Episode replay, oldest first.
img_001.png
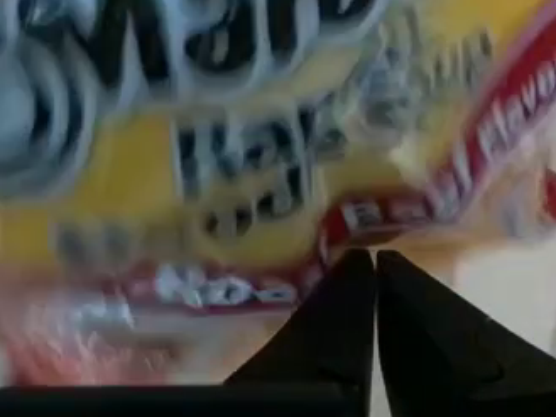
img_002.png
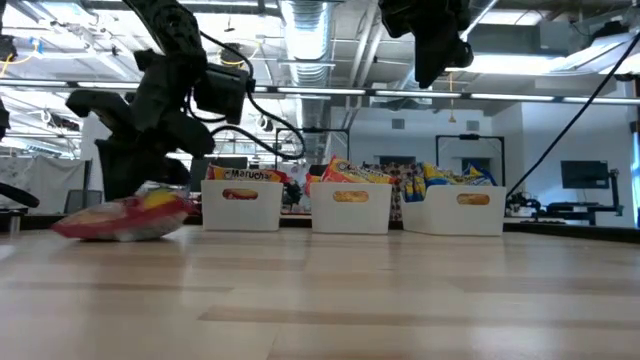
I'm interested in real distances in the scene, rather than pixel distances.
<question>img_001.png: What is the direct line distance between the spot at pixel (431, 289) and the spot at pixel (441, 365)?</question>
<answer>2 cm</answer>
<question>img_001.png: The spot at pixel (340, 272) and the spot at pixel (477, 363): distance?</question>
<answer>3 cm</answer>
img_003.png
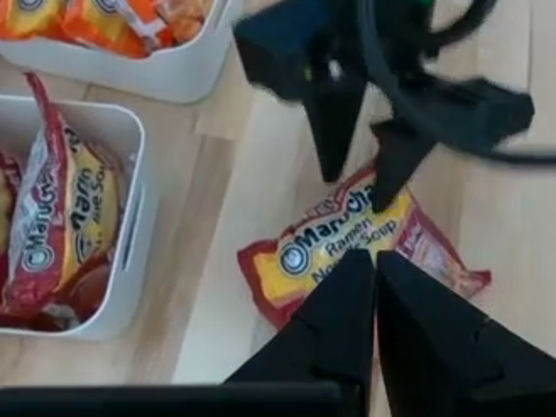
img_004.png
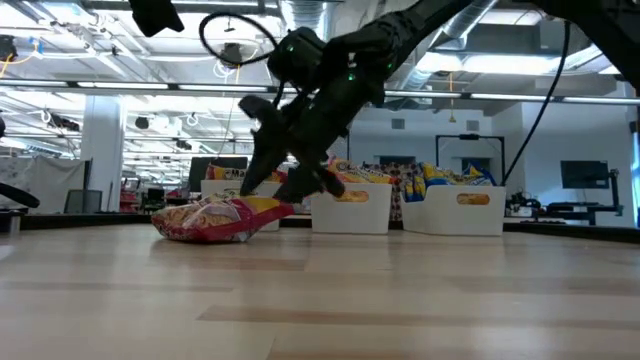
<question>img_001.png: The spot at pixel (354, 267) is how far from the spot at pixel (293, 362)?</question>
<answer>3 cm</answer>
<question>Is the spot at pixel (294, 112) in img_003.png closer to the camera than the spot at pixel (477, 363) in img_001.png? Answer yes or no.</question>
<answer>no</answer>
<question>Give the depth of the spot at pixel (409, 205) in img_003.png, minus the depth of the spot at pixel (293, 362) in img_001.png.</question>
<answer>29 cm</answer>
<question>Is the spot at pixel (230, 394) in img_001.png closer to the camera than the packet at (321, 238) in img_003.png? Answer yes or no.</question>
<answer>yes</answer>
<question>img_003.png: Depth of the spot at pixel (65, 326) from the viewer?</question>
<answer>35 cm</answer>
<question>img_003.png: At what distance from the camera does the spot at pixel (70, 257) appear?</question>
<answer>29 cm</answer>
